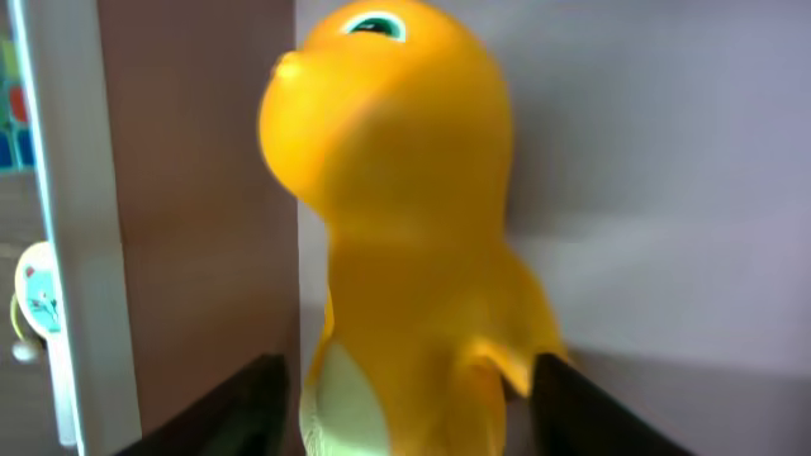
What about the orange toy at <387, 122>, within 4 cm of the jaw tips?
no
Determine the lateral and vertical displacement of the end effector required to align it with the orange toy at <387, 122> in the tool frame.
0.3 cm left, 5.6 cm up
